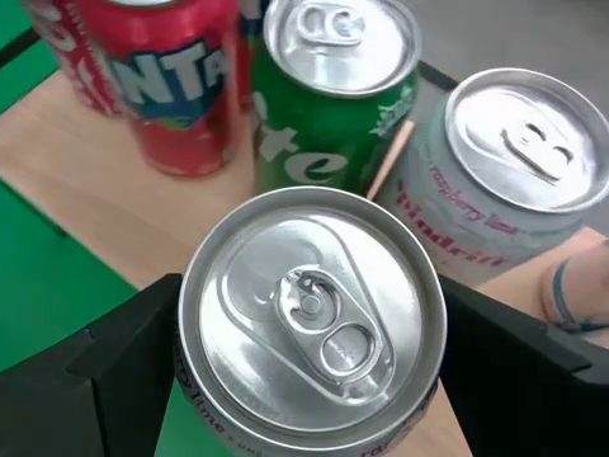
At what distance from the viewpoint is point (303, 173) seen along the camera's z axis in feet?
0.544

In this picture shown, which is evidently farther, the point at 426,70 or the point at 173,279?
the point at 426,70

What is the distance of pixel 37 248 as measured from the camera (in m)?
0.366

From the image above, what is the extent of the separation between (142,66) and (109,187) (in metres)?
0.108

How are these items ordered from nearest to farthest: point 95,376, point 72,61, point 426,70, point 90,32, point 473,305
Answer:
point 95,376, point 473,305, point 90,32, point 72,61, point 426,70

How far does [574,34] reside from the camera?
1.738m

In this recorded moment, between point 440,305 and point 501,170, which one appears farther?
point 501,170

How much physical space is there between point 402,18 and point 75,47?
160 millimetres

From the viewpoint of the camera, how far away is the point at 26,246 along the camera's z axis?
36.5cm

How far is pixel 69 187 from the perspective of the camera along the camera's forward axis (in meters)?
0.238

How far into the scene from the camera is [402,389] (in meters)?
0.085

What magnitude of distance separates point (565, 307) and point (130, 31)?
0.240 metres

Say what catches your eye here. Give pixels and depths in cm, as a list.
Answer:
- pink can (306, 316): 8.7 cm

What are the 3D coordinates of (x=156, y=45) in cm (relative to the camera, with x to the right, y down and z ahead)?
(-5.5, -6.8, 14.9)

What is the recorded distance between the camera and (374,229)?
0.099 meters

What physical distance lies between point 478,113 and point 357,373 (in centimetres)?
9.8

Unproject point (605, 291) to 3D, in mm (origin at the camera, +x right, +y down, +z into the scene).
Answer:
(138, 29, 199)

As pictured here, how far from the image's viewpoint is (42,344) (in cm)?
33.6
